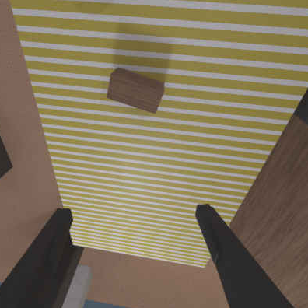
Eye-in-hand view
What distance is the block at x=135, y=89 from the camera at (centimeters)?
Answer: 34.6 cm.
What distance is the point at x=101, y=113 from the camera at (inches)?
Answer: 17.5 in.
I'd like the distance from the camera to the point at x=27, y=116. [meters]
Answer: 1.367 m.
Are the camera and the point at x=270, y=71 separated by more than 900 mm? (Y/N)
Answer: N.
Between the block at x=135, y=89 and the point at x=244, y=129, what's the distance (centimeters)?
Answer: 27.3 cm.
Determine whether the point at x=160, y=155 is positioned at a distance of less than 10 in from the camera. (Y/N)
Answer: N.
